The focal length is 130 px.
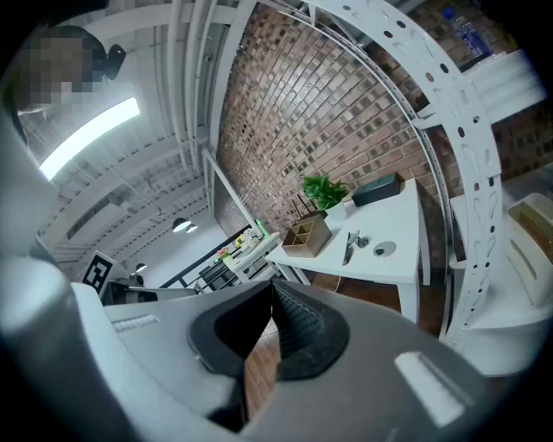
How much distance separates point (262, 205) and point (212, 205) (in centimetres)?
330.5

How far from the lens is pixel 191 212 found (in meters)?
4.282

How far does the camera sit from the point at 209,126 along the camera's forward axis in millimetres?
1829

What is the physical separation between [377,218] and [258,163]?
1.229 metres

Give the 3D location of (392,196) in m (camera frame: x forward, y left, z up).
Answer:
(0.469, -0.540, 0.101)

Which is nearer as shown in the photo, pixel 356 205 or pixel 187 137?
pixel 356 205

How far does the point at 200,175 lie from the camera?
10.657 feet

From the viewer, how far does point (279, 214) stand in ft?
5.242

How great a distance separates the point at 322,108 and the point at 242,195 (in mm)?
1749

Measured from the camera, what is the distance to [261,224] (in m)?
1.395

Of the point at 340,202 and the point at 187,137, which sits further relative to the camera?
the point at 187,137

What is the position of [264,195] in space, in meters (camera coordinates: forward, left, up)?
(1.609, 0.126, 0.288)

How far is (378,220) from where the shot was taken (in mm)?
416

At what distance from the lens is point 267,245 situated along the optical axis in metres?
1.237

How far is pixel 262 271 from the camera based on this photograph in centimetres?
209.9

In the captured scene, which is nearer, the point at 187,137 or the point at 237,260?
the point at 237,260

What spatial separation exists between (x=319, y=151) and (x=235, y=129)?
1.047m

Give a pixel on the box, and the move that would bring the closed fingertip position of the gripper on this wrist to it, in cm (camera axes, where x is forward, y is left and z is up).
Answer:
(308, 236), offset (39.5, -14.2, -1.8)
